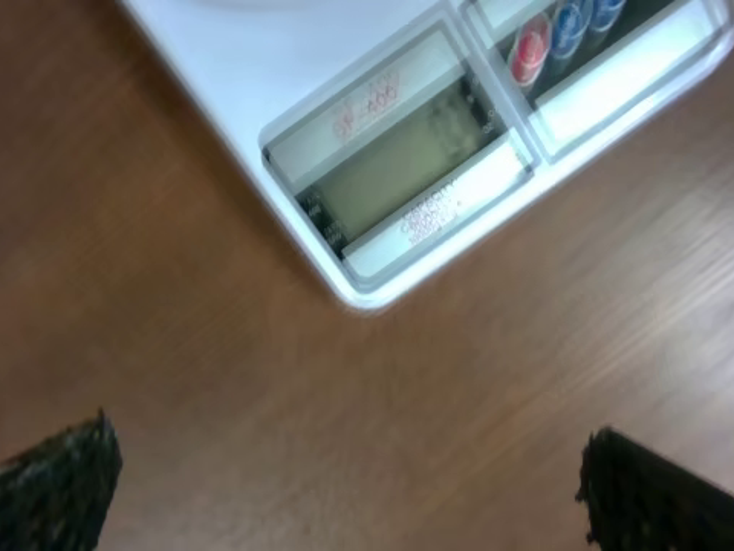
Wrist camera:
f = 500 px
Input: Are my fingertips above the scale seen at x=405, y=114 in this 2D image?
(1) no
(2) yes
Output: (1) no
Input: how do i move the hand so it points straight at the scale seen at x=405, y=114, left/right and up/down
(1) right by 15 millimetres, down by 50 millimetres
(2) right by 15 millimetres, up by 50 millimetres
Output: (2) right by 15 millimetres, up by 50 millimetres
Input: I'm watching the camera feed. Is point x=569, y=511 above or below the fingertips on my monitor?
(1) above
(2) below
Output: (2) below
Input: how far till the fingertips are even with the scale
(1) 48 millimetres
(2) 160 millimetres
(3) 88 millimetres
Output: (3) 88 millimetres
